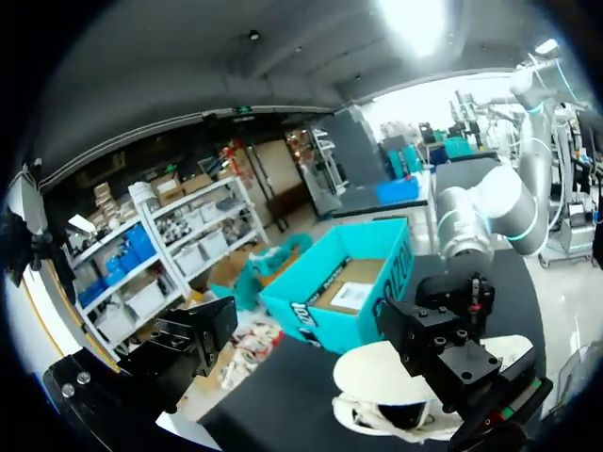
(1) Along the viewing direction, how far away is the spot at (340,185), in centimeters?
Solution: 403 centimeters.
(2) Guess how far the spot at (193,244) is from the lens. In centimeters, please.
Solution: 183 centimeters.
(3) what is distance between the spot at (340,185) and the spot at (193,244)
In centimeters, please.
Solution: 308 centimeters.
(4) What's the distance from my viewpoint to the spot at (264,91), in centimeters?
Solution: 289 centimeters.
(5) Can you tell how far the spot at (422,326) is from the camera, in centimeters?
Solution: 6 centimeters.
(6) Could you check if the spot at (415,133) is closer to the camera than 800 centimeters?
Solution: Yep.
